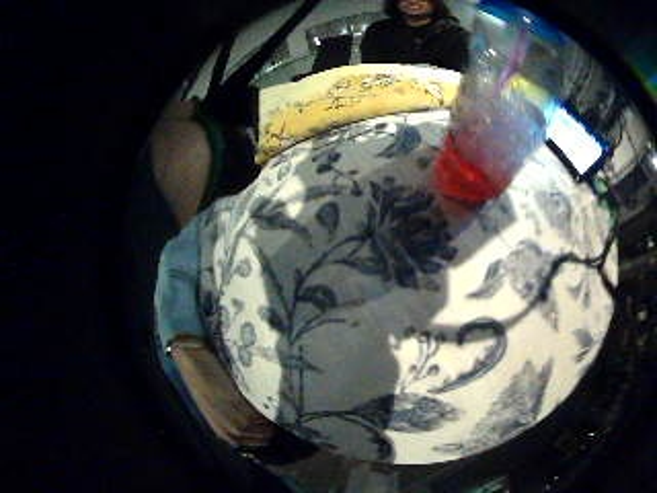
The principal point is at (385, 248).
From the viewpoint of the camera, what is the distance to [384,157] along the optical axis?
0.147m

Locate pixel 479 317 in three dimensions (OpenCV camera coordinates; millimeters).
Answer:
(63, 46, 95)

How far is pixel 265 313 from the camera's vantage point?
0.339 feet

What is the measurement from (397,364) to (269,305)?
0.335 feet

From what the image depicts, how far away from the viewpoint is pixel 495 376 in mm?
78

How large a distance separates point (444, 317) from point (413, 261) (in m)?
0.042

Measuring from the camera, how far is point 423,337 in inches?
3.70

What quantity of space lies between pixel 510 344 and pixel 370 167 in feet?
0.610

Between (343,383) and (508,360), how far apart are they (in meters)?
0.116

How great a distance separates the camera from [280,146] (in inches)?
5.98

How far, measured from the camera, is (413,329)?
0.316 feet

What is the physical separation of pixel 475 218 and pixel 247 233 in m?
0.208

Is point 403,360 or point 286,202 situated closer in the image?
point 403,360

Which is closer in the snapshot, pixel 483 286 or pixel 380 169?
pixel 483 286

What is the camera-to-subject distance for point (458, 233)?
11.7cm

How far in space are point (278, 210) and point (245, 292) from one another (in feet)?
0.266

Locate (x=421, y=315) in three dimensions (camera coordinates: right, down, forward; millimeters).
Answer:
(23, 42, 99)

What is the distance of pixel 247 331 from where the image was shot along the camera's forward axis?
0.098 metres

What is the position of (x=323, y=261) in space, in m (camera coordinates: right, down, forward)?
(-0.044, 0.010, 0.115)

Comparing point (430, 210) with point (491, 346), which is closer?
point (491, 346)

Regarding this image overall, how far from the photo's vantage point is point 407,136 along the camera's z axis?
6.19 inches
